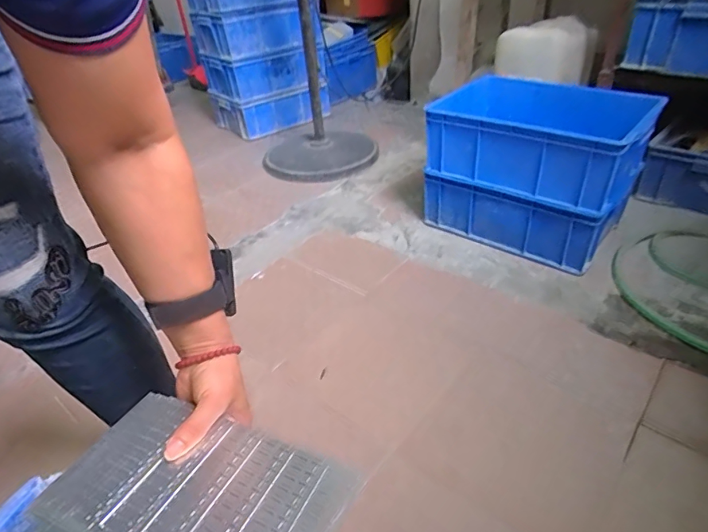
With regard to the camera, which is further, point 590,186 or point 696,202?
point 696,202

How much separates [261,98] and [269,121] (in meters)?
0.109

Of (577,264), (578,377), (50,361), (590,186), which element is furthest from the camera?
(577,264)

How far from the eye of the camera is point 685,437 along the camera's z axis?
2.418ft

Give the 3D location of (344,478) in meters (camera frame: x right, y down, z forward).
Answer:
(-0.007, 0.172, 0.358)

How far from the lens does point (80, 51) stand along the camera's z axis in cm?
26.2

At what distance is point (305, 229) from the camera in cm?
144.6

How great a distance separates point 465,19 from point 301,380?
1176 millimetres

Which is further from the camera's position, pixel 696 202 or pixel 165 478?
pixel 696 202

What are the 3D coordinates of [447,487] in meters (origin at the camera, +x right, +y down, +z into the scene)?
(0.150, 0.354, 0.703)

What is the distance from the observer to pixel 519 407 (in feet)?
2.661

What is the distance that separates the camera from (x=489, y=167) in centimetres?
111.6

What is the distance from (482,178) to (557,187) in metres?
0.186

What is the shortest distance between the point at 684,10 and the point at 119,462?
1.427 meters

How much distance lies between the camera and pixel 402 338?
3.200 ft

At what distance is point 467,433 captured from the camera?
77.8cm

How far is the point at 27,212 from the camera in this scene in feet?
1.358

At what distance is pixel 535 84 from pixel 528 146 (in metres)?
0.366

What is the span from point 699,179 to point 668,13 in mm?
449

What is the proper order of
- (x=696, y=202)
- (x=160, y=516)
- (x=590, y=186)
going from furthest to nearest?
(x=696, y=202) → (x=590, y=186) → (x=160, y=516)

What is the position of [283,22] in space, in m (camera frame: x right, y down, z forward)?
(-0.317, -1.097, 2.077)

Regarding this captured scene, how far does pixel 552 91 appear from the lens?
4.059 feet

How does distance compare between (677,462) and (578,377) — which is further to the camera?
(578,377)
